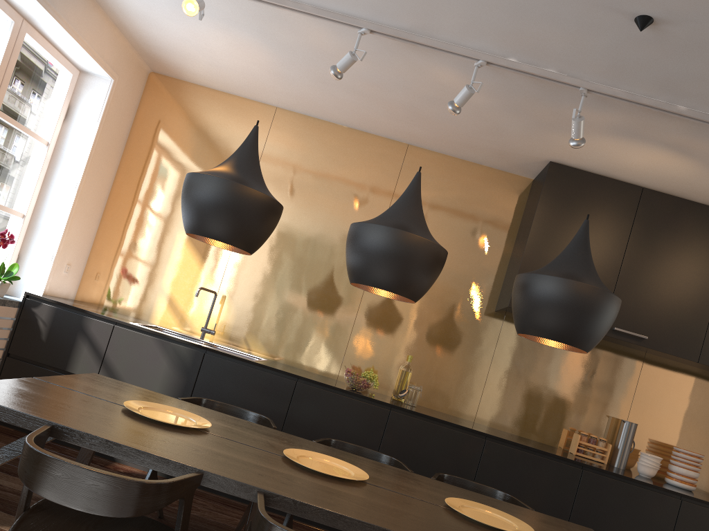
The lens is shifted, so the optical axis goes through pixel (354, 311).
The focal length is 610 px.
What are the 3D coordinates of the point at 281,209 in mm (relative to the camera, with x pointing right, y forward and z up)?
(-297, 2491, 417)

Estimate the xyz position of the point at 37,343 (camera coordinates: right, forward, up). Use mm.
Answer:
(-2082, 4024, -209)

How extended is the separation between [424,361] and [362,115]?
1.87 meters

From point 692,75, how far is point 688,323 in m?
1.89

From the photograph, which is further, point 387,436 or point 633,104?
point 387,436

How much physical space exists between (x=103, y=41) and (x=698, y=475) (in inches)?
198

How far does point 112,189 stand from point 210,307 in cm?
122

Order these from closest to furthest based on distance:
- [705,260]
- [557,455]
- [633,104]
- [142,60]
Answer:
[633,104] < [557,455] < [705,260] < [142,60]

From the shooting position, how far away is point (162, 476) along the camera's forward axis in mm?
3971

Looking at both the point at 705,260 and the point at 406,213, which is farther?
the point at 705,260

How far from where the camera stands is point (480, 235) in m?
4.66

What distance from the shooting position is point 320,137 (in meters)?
4.76

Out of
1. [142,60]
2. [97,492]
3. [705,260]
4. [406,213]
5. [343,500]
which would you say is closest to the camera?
[97,492]

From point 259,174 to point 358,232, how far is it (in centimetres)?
49

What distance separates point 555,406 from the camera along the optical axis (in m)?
4.56

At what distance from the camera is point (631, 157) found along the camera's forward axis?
379 centimetres

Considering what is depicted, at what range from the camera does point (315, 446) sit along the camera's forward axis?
2.82m

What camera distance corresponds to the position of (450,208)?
4.69 metres

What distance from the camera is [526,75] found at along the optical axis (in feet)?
10.3

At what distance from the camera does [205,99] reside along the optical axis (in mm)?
4820

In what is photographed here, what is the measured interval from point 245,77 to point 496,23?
7.02ft

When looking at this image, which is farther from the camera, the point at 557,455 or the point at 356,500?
the point at 557,455

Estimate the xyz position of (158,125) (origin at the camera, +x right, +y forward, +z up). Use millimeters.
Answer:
(-1545, 4820, 1466)
